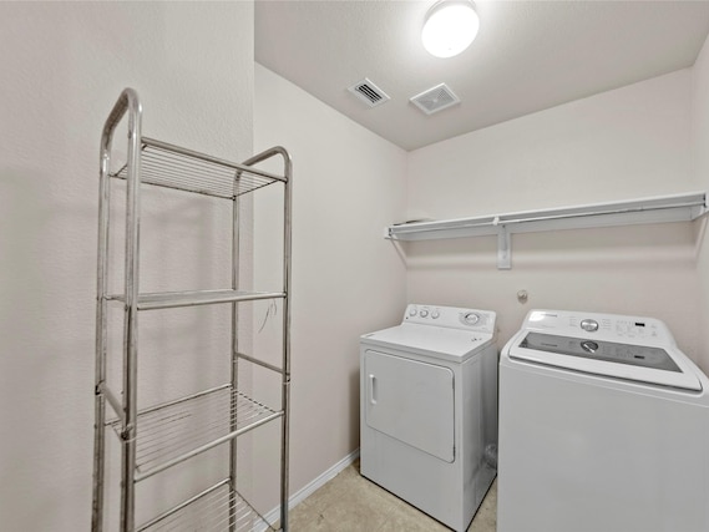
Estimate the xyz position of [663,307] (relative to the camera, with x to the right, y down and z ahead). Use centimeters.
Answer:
(172, 23, 165)

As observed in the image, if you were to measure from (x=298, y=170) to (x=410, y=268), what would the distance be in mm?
1370

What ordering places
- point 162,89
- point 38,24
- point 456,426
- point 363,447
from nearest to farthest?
1. point 38,24
2. point 162,89
3. point 456,426
4. point 363,447

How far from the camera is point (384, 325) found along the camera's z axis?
243 cm

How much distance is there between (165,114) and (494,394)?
2.28 metres

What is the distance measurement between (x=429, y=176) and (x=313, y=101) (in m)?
1.19

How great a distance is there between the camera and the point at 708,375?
4.58 ft

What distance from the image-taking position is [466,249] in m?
2.35

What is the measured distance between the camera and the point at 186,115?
1071 millimetres

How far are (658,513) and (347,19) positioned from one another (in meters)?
2.26

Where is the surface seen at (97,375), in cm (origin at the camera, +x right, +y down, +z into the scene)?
(-72, 31, 84)

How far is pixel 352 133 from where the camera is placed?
2177mm

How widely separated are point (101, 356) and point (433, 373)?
145 cm

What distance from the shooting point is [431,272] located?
2550 millimetres

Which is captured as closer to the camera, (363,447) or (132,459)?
(132,459)

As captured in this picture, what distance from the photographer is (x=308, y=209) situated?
185cm

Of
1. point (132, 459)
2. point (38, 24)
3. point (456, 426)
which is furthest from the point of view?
point (456, 426)

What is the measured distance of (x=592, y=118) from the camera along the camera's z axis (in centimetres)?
187

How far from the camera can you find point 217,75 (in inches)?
45.5

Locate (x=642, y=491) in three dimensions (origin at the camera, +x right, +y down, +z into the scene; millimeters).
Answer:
(1027, 804, 1059)

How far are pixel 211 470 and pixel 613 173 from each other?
2589 millimetres

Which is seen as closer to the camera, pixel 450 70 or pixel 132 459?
pixel 132 459

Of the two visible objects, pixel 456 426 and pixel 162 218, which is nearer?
pixel 162 218
